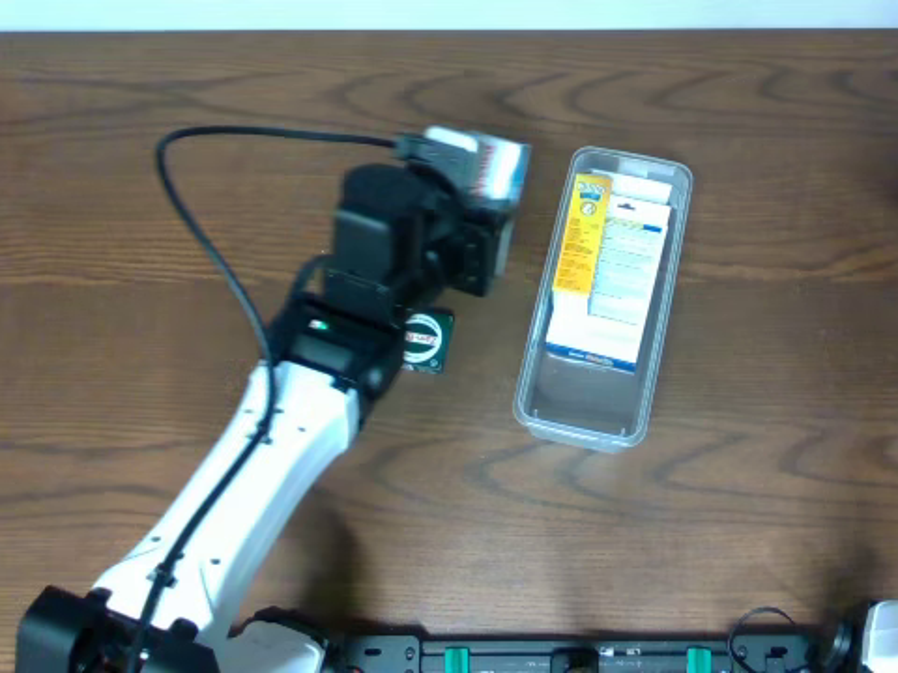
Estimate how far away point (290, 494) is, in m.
0.505
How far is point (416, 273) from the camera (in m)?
0.634
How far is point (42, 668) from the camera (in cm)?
41.0
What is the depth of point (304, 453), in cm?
50.5
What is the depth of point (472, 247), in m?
0.679
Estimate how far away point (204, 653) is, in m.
0.404
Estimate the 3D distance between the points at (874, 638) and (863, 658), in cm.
2.1
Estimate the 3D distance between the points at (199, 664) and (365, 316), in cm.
26.0
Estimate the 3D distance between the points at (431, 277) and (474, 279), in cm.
5.9
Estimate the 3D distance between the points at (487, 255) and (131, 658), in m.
0.368
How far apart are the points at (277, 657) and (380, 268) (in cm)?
29.4
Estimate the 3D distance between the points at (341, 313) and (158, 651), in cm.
26.1
